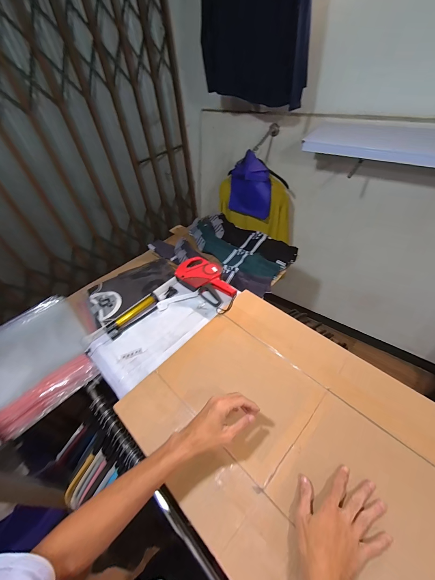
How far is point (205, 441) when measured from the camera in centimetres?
43.6

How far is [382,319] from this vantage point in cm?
156.1

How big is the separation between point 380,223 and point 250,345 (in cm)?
122.7

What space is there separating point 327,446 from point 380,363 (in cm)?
136.8

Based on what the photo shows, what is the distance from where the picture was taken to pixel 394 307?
59.23 inches

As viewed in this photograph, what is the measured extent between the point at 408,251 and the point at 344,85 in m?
0.917

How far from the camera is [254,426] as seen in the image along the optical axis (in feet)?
1.781

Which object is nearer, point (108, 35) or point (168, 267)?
point (168, 267)

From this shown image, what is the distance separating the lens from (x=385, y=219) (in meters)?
1.385

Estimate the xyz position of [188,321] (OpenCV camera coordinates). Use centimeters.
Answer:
(-9.3, 9.9, 77.6)

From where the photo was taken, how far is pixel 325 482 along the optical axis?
47.0cm

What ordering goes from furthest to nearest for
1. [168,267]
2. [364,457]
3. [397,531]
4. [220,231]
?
[220,231], [168,267], [364,457], [397,531]

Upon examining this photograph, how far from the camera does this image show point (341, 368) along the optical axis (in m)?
0.601

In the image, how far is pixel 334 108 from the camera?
1259 mm

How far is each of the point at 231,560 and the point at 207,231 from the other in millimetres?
1123

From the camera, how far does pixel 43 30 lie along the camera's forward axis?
115.1 cm

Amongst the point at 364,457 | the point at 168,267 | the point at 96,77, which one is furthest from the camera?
the point at 96,77

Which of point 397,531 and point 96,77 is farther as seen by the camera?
point 96,77

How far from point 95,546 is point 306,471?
37.7 cm

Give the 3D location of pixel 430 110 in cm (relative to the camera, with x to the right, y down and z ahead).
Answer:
(94.7, -79.7, 109.2)

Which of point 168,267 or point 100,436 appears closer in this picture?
point 100,436

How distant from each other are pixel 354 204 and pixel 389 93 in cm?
50.0

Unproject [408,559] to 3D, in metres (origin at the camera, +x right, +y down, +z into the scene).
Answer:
(0.307, 0.433, 0.394)
